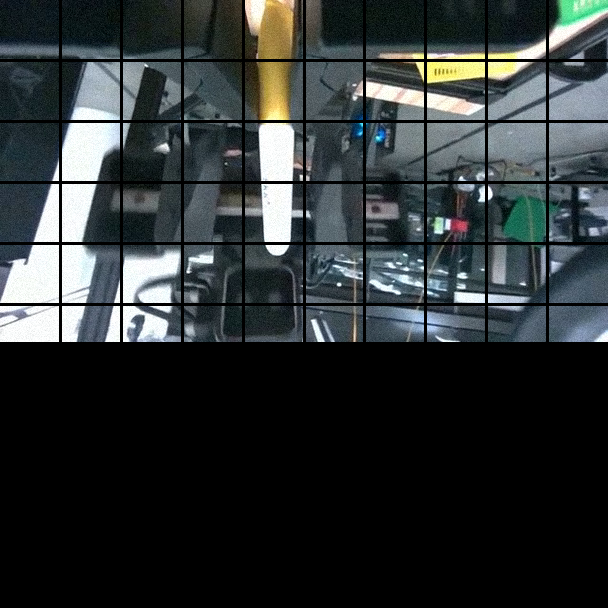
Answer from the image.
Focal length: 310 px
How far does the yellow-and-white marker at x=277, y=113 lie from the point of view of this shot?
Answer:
approximately 0.10 metres
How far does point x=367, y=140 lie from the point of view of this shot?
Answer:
approximately 2.09 metres
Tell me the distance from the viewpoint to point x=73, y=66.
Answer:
approximately 2.57 metres
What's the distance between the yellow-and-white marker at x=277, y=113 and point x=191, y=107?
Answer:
approximately 0.56 metres
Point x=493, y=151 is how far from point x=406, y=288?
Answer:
approximately 2.26 metres
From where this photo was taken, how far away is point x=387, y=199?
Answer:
approximately 0.20 metres
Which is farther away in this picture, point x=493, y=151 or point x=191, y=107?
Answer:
point x=493, y=151
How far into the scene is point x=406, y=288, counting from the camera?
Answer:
approximately 4.48 metres
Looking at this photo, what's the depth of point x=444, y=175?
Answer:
approximately 4.58 metres
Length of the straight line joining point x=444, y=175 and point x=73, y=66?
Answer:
approximately 4.62 metres
